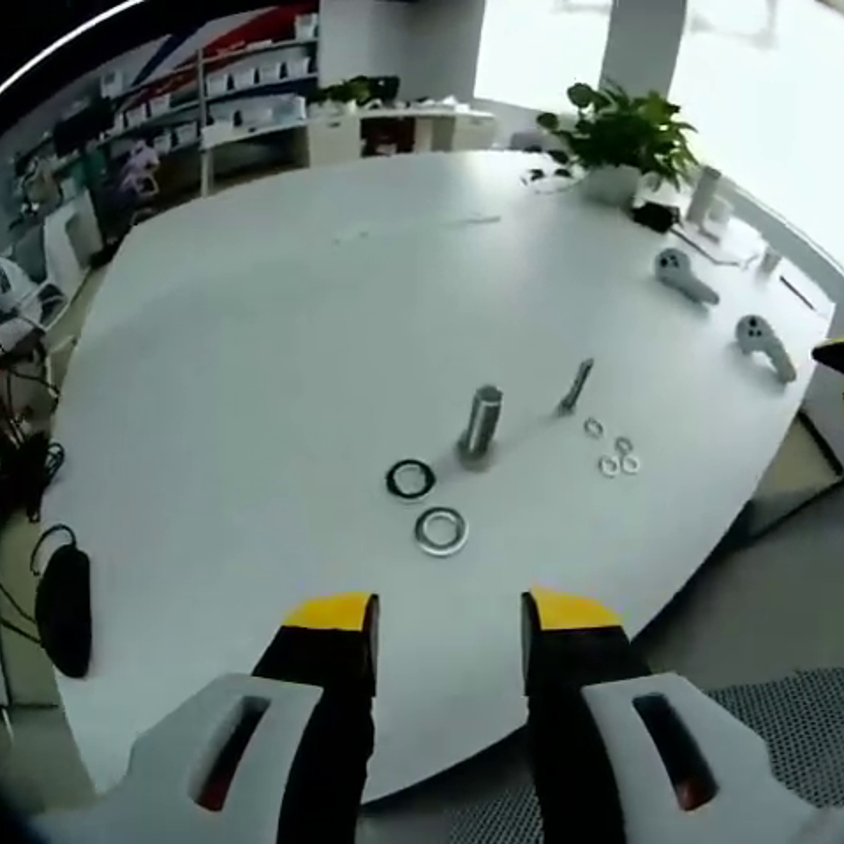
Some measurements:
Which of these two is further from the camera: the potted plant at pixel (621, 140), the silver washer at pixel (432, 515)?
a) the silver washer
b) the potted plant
b

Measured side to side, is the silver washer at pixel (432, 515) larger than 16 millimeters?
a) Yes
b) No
a

